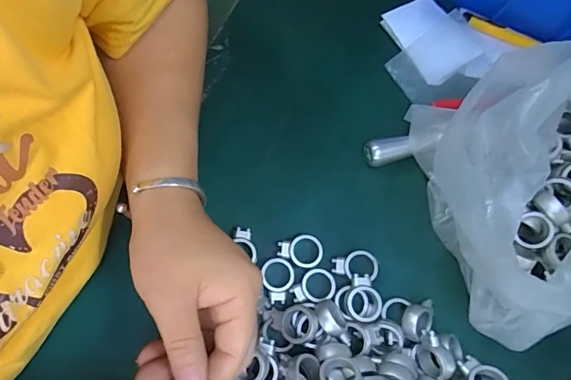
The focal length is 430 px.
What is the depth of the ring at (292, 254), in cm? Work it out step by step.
Endpoints: (276, 253), (323, 253)
Actual size ≈ 3.6 cm
Size in the image = 323 − 276 = 47 px
Distance = focal length × actual size / size in the image = 430 × 3.6 / 47 = 32.9 cm
